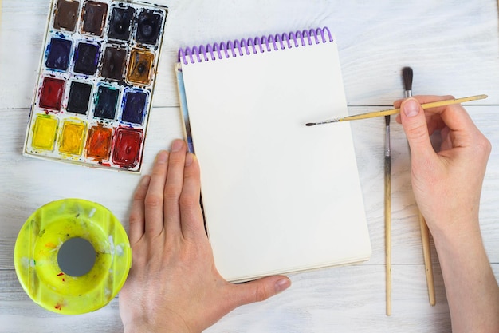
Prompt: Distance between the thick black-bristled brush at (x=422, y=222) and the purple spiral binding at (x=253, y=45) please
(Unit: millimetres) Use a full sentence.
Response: The distance of the thick black-bristled brush at (x=422, y=222) from the purple spiral binding at (x=253, y=45) is about 229 mm.

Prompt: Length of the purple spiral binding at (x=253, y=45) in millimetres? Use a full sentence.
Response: The longest side of the purple spiral binding at (x=253, y=45) is approximately 143 mm.

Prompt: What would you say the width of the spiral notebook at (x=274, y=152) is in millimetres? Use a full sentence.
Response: The physical width of the spiral notebook at (x=274, y=152) comes out to 142 mm.

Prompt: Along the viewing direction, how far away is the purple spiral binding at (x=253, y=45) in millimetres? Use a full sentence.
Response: Measured from the camera, the purple spiral binding at (x=253, y=45) is 680 mm away.

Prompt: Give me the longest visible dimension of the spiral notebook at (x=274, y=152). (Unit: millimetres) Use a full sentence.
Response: Physically, the spiral notebook at (x=274, y=152) is about 220 mm in length.

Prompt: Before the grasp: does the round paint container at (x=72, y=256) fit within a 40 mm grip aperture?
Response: Nope.

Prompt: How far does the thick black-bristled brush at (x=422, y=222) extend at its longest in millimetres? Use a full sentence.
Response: The longest side of the thick black-bristled brush at (x=422, y=222) is approximately 225 mm.

